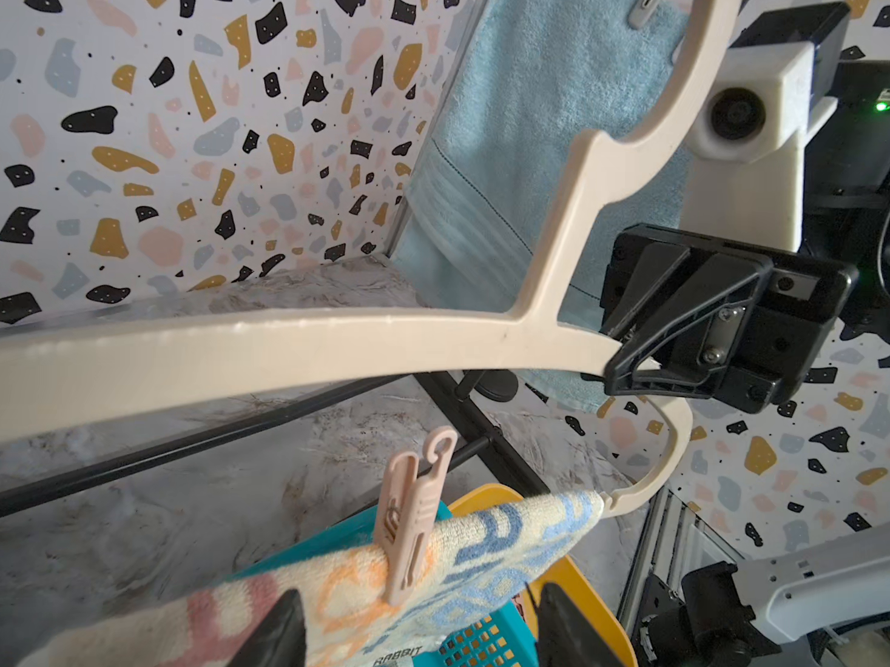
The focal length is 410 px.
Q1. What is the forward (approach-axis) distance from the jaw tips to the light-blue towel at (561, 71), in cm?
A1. 33.8

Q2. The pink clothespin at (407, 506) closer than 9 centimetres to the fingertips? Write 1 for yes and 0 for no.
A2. 1

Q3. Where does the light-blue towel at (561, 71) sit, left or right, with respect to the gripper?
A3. right

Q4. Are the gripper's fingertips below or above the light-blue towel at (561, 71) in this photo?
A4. below

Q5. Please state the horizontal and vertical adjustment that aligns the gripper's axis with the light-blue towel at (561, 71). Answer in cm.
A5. right 11.6 and up 14.6

